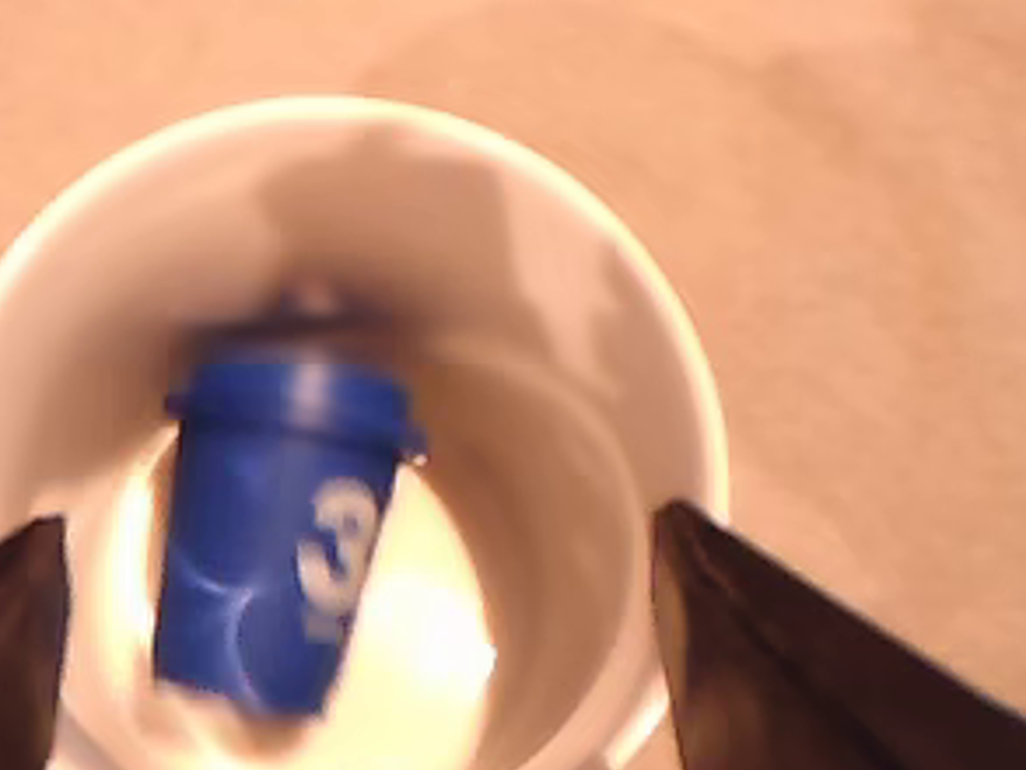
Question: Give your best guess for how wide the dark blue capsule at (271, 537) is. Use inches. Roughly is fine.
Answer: 1 inch

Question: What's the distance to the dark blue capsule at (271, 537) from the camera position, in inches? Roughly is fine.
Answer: 7 inches

